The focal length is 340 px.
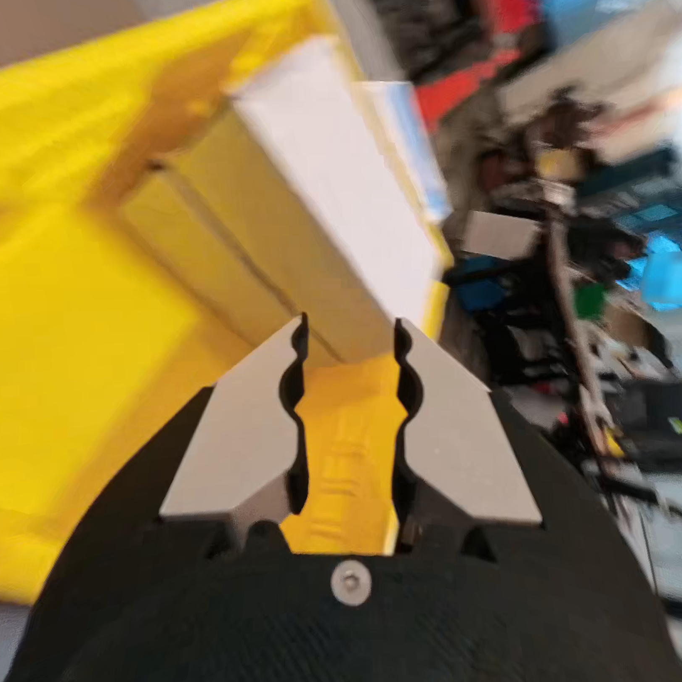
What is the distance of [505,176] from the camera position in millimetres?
3777

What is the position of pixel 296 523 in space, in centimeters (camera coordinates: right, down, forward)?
(-2.6, 10.8, 20.0)

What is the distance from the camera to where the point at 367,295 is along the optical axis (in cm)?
18.5

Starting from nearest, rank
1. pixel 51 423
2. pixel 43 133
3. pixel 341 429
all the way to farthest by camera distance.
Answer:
1. pixel 43 133
2. pixel 51 423
3. pixel 341 429

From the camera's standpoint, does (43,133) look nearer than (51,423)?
Yes

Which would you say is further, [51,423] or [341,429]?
[341,429]

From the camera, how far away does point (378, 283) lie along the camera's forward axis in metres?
0.188

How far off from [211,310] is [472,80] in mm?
3205

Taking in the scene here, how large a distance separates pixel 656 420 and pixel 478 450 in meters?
5.604

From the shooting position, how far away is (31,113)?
3.82 inches

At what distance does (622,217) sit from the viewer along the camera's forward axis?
4.737 m

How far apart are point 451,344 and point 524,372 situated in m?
1.005

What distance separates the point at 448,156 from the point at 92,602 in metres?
3.748

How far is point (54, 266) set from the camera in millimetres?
169

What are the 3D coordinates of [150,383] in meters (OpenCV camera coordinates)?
(-0.104, 0.024, 0.191)

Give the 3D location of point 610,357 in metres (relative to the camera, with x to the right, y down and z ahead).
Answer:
(2.737, 0.165, 3.325)

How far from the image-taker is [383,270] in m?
0.196

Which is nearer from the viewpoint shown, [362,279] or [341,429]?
[362,279]

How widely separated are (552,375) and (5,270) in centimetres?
324.5

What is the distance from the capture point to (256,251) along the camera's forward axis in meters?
0.180

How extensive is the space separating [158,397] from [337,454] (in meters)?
0.110

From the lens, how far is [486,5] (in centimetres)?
120.8

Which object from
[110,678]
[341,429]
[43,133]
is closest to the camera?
[110,678]
